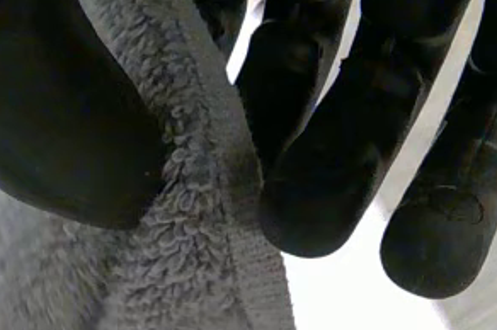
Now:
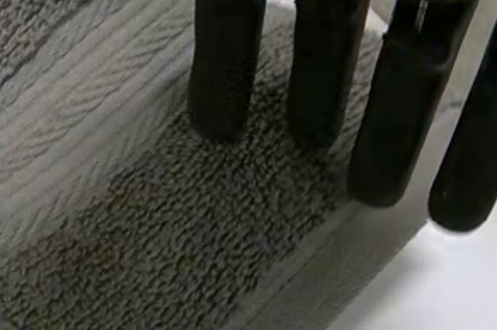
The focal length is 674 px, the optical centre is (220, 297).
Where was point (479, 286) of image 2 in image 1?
out of view
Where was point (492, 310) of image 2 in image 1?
out of view
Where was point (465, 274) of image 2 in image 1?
out of view
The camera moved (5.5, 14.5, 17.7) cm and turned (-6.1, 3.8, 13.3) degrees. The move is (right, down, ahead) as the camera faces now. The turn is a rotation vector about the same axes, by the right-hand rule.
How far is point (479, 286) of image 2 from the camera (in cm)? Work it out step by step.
Match in image 1: out of view, so can't triangulate
Depth ~ 37.0 cm
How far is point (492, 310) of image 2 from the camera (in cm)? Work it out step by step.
Match in image 1: out of view, so can't triangulate
Depth ~ 36.1 cm
